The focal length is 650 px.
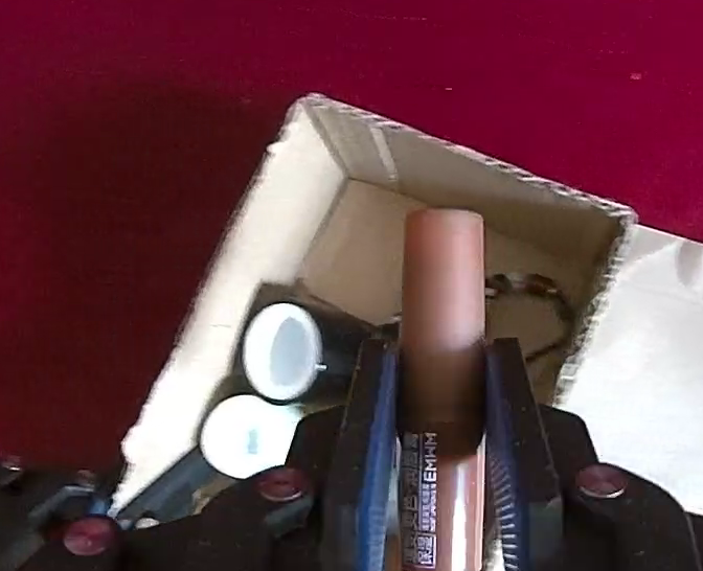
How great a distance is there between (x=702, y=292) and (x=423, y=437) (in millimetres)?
166

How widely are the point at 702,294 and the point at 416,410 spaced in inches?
6.51

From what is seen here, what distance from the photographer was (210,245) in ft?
0.89

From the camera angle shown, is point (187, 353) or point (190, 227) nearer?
point (187, 353)

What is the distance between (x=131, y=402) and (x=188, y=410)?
0.06m

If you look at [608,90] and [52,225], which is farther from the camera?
[52,225]

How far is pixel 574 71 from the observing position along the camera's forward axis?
25.4 centimetres

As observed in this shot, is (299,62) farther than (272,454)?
Yes

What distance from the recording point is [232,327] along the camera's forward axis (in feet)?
0.74

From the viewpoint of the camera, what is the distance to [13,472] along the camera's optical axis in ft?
0.62

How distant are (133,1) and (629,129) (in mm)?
270

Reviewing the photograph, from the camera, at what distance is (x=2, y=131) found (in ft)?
1.05

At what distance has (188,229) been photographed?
0.906 ft

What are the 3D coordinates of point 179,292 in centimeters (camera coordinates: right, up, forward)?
(-7.4, -0.4, 27.0)

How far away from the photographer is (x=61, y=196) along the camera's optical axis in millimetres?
297

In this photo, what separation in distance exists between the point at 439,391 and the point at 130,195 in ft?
0.73

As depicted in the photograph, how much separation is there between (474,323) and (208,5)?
264 mm

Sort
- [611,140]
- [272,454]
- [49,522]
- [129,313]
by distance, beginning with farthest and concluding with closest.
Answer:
[129,313], [611,140], [272,454], [49,522]

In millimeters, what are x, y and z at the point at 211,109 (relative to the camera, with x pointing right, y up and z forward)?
(-67, 81, 289)

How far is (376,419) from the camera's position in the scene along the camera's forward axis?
3.66 inches

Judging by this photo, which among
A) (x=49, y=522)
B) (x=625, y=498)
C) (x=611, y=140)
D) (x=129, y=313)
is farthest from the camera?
(x=129, y=313)

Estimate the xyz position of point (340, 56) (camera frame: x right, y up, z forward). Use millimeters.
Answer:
(-7, 104, 281)

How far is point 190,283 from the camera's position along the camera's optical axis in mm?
270
